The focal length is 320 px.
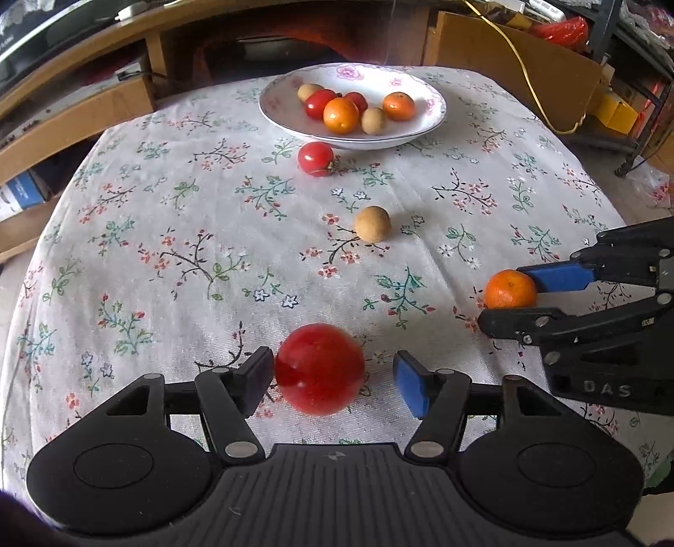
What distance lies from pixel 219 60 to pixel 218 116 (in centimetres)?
17.3

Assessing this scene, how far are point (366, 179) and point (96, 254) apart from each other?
0.225m

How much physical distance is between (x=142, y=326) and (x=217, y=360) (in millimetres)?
58

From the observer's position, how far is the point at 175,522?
39mm

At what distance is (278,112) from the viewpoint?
0.268 meters

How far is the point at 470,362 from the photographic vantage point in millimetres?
166

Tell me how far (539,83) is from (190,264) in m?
0.636

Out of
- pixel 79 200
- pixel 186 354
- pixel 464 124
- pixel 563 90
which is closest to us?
pixel 186 354

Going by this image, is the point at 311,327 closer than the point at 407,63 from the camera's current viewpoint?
Yes

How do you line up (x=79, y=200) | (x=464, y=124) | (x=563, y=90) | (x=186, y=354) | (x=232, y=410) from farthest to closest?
(x=563, y=90) > (x=464, y=124) > (x=79, y=200) > (x=186, y=354) > (x=232, y=410)

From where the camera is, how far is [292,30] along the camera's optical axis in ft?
1.184

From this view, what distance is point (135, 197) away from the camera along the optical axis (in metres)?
0.227

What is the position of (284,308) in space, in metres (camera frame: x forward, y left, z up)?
(0.182, 0.030, -0.014)

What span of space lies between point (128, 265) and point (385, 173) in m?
0.214

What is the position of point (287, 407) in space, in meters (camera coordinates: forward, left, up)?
(0.151, 0.025, -0.063)

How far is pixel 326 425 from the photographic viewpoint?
14.7 centimetres

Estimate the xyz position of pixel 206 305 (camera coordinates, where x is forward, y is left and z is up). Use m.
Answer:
(0.180, 0.079, -0.013)

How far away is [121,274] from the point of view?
0.607ft

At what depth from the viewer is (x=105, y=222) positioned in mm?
210

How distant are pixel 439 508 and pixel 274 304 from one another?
0.153 metres

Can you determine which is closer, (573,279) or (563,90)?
(573,279)

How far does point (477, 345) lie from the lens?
0.170 meters

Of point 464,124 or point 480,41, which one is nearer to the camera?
point 464,124
